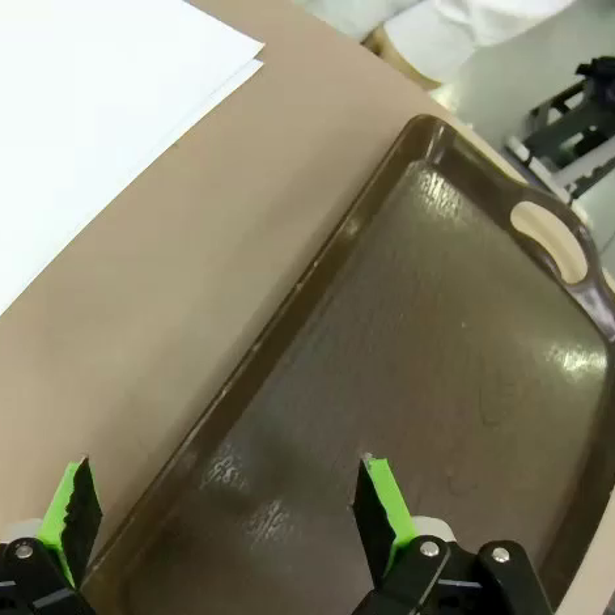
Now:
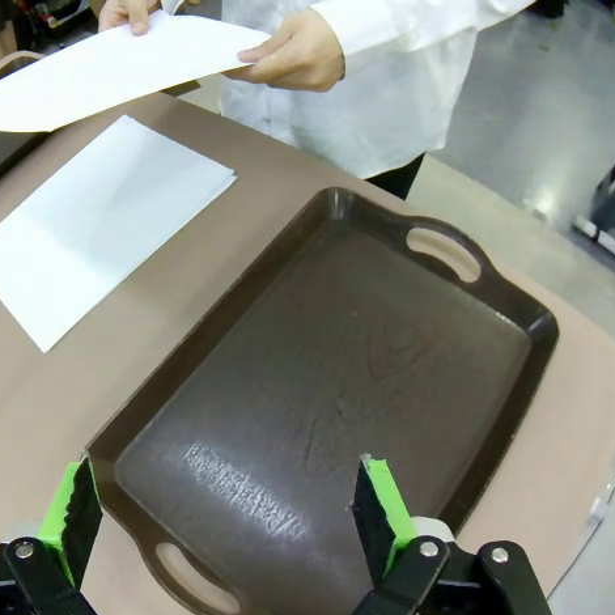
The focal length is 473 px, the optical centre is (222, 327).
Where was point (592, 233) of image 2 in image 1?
[524, 157]
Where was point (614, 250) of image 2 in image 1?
[544, 179]
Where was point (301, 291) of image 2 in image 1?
[391, 282]
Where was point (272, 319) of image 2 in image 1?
[355, 333]
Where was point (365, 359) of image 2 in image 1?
[476, 396]
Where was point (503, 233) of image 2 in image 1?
hidden
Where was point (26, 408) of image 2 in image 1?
out of view
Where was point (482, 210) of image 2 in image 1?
hidden
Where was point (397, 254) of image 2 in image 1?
[500, 231]
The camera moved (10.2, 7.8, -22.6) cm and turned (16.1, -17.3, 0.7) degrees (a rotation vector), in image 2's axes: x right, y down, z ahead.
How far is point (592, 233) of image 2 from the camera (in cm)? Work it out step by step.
Match in image 1: (524, 157)
Lens distortion: too large to triangulate
Estimated depth: about 137.8 cm
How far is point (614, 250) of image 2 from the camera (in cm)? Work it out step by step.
Match in image 1: (544, 179)
Lens distortion: too large to triangulate
Estimated depth: about 133.6 cm
